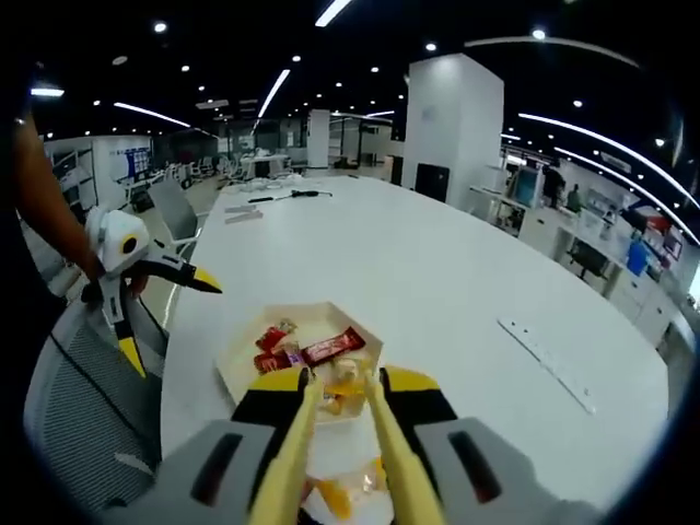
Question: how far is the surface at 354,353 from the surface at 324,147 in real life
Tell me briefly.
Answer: Straight line: 6.50 meters.

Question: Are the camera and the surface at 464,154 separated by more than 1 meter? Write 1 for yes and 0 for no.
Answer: 1

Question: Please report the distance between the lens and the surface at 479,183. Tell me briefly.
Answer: It's 2.60 meters away.

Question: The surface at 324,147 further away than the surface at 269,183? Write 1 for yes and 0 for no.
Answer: 1

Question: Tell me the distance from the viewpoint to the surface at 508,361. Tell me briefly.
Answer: It's about 0.29 meters away.

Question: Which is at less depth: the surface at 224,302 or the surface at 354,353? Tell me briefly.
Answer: The closer one is the surface at 354,353.

